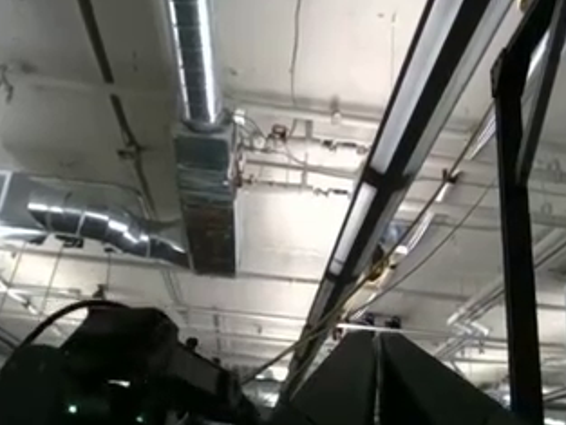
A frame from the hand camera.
How far apart, point to point, are point [185, 9] and point [292, 56]? In meters, please. Just the number.
0.51
Find the depth of point [185, 9]. In meters, please. Just the number.
1.68
Depth-wise, which is further back, point [29, 17] or point [192, 9]?
point [29, 17]
